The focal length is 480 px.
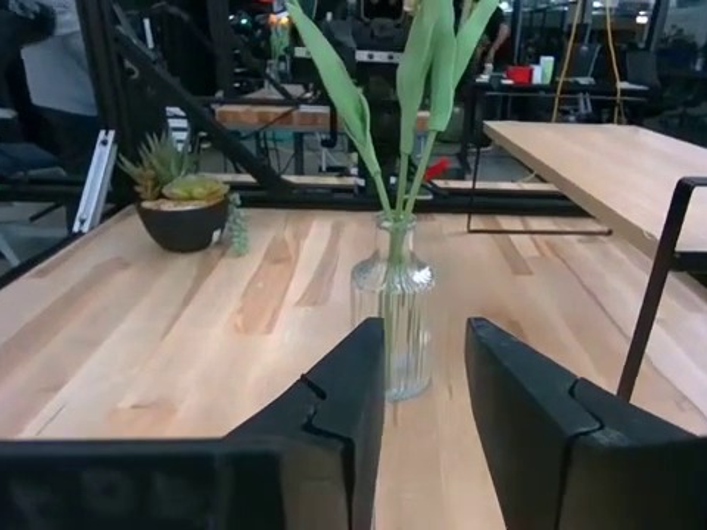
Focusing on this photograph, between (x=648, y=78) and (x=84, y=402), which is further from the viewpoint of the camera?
(x=648, y=78)

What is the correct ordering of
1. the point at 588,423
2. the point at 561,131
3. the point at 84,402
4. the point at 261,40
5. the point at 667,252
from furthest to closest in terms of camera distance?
1. the point at 261,40
2. the point at 561,131
3. the point at 84,402
4. the point at 667,252
5. the point at 588,423

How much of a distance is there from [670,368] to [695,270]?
7.50 inches

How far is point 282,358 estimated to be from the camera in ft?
1.251

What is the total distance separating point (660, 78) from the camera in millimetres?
3903

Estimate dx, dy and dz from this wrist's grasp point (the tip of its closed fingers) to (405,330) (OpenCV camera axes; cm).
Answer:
(1.5, 2.5, 20.3)

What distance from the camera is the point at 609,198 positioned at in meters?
0.291

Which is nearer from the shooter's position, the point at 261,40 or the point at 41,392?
the point at 41,392

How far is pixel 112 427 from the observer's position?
316 mm

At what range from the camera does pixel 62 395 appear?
1.126 feet

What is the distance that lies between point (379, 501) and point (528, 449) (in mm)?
223

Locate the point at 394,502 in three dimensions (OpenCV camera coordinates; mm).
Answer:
(23, 132, 265)

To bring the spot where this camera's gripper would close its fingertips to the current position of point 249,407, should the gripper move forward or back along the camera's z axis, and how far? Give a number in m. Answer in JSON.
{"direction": "forward", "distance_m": 0.224}

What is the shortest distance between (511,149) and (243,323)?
0.985ft

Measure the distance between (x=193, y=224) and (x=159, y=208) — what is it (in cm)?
3.8

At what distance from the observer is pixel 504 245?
0.590 metres

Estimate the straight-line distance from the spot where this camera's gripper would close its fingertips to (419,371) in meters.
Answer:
0.240

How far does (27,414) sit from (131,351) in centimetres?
7.9

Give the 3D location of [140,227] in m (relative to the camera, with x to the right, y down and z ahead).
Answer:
(-0.270, -0.048, 0.631)

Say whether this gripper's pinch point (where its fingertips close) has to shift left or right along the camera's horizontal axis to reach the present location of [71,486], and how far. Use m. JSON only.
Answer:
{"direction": "left", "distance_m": 0.040}

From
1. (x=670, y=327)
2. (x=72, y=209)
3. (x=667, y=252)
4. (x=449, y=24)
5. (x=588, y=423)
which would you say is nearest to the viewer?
(x=588, y=423)

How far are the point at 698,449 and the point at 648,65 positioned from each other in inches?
187.90

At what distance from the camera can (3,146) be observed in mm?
760

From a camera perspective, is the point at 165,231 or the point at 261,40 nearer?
the point at 165,231

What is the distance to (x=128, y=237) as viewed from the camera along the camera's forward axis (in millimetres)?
601

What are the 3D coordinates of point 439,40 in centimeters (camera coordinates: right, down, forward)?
(5.2, -13.4, 27.9)

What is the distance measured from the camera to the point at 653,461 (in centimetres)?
4.0
